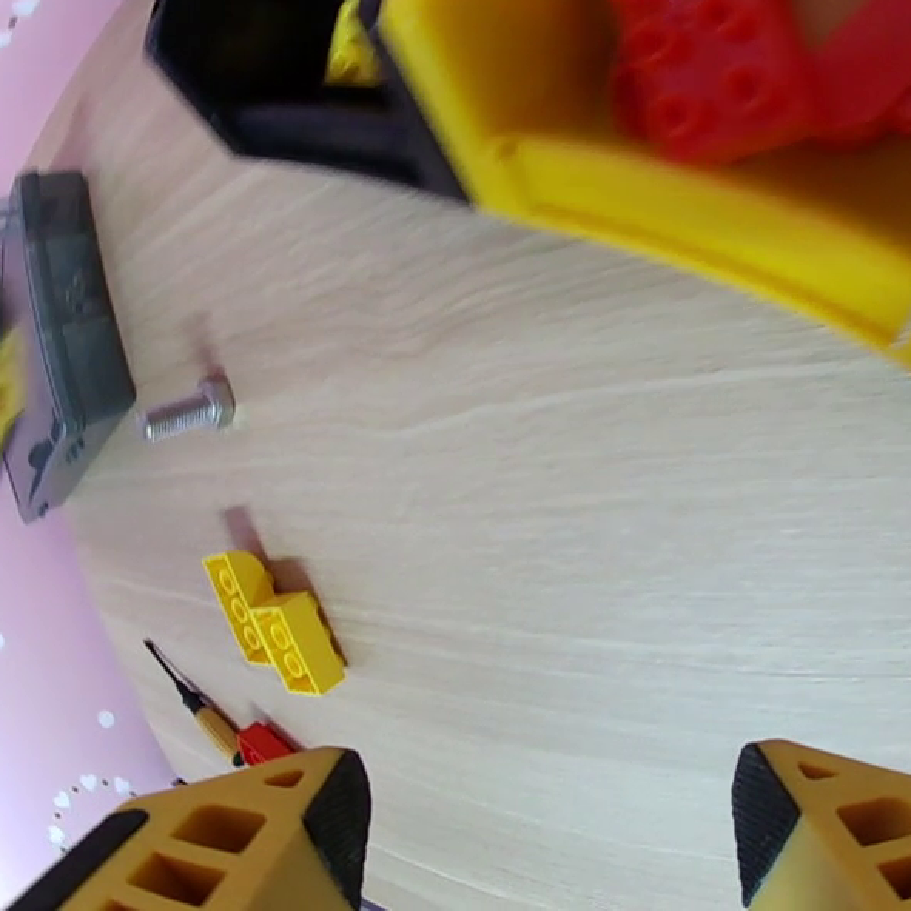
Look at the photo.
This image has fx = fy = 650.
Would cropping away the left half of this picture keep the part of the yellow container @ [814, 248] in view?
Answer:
yes
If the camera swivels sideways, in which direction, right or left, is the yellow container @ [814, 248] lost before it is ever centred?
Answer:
left
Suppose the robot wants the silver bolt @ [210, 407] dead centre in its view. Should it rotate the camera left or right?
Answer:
left
